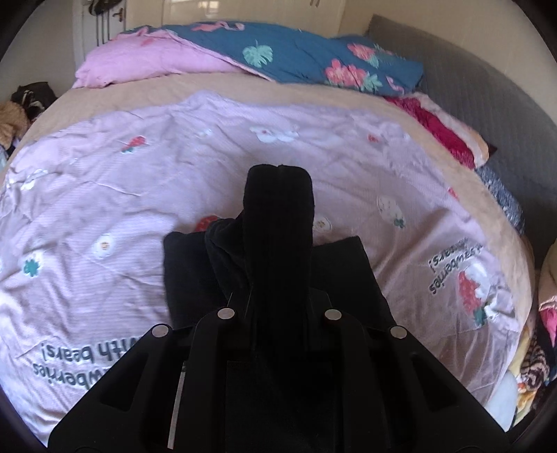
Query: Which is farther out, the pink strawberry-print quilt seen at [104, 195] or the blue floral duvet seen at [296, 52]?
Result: the blue floral duvet
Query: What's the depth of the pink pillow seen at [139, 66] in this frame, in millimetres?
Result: approximately 577 millimetres
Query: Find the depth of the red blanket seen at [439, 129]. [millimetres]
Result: approximately 717 millimetres
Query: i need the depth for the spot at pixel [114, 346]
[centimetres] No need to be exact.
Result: approximately 15 centimetres
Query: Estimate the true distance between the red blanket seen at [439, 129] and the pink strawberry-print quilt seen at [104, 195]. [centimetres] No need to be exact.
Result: approximately 118 centimetres
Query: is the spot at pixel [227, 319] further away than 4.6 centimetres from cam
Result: yes
